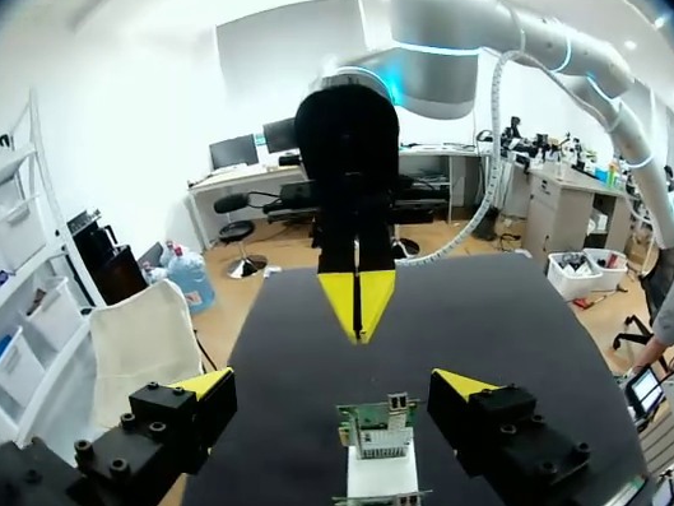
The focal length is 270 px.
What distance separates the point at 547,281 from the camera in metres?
0.482

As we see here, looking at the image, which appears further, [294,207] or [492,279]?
[492,279]

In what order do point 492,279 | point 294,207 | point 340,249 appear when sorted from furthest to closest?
1. point 492,279
2. point 294,207
3. point 340,249

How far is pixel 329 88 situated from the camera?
0.137 m

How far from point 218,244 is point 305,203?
299.3 centimetres

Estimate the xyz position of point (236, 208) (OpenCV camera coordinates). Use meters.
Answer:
(-0.860, -0.394, 2.176)

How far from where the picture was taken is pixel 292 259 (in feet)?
7.658

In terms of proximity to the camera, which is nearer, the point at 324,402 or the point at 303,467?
the point at 303,467

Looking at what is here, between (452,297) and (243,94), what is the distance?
10.190ft

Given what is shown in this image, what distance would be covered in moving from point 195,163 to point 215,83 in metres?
1.030

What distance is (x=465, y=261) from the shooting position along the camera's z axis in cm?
59.9

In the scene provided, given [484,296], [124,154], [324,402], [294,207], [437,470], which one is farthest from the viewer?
[124,154]

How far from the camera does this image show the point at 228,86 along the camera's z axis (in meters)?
2.506

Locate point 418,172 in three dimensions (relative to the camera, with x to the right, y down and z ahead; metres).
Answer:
(0.834, -0.833, 2.586)

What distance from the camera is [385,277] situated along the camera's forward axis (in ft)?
0.501

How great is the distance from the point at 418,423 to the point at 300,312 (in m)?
0.310

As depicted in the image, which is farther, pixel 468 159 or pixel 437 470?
pixel 468 159

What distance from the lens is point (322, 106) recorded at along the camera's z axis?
146 mm

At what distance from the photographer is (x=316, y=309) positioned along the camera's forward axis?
519 millimetres

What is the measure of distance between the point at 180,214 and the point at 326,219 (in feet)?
8.970

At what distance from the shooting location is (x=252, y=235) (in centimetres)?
294.6

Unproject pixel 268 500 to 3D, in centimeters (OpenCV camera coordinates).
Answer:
(-8.0, 28.9, 20.7)

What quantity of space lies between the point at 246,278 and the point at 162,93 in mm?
2113
